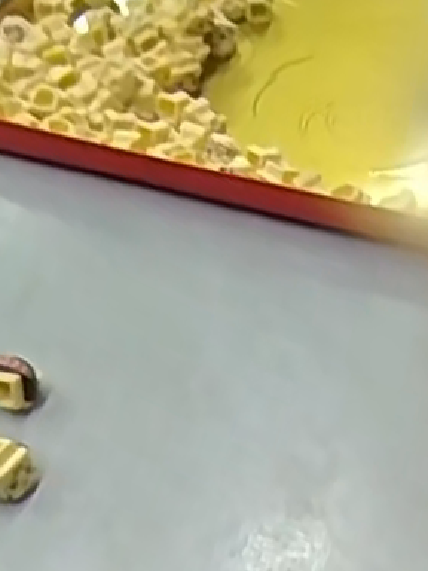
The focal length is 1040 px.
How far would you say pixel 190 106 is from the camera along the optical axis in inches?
16.34

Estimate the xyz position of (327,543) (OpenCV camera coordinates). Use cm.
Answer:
(3.1, 7.0, 27.5)

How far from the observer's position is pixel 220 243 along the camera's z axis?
1.213 feet

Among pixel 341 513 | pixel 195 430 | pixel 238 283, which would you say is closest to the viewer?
pixel 341 513

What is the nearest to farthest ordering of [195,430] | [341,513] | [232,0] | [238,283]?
[341,513], [195,430], [238,283], [232,0]

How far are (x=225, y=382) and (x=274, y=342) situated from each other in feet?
0.070

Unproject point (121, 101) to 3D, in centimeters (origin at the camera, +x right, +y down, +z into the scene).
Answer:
(-3.5, -7.0, 42.1)

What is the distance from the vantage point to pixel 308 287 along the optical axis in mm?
347

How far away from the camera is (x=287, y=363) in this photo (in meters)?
0.329

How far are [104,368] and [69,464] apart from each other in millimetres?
40

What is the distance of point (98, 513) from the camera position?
0.293m

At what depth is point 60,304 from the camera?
14.03 inches

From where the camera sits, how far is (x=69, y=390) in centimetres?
32.9

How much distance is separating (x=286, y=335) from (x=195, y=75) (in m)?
0.144

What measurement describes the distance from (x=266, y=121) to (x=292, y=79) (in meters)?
0.028

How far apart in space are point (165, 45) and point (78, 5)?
75 mm

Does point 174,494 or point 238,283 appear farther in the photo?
point 238,283

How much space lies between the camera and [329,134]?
0.420 meters

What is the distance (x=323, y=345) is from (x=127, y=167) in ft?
0.358

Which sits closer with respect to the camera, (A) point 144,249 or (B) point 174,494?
(B) point 174,494

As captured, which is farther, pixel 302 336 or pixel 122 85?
pixel 122 85

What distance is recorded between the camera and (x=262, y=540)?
0.916 feet

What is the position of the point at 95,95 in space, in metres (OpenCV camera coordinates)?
(-0.045, -0.073, 0.424)
